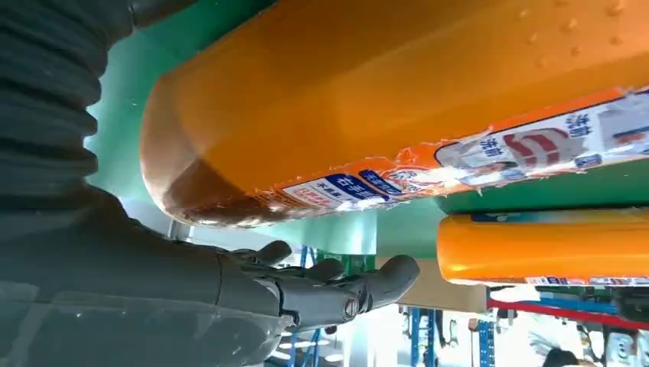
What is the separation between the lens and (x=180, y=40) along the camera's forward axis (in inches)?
6.03

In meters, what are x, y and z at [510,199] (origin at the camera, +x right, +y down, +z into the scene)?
(0.174, 0.013, 0.309)

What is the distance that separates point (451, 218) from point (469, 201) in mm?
45

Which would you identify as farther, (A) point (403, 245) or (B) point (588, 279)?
(A) point (403, 245)

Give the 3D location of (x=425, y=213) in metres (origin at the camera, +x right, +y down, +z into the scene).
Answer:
(0.120, 0.033, 0.399)

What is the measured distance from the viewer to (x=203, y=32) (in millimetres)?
146

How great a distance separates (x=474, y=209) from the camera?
35.5 cm

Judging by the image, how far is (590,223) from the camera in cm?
29.0

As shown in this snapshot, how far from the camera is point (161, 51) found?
0.533 ft

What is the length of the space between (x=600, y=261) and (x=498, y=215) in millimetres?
90

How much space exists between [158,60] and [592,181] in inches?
12.00

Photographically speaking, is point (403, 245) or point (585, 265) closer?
point (585, 265)

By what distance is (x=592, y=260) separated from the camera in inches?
10.97

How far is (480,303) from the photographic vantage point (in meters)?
0.77

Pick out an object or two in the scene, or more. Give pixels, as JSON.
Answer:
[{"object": "orange bottle", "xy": [383, 100]}]

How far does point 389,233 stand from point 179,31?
463 millimetres

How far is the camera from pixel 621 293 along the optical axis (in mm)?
603
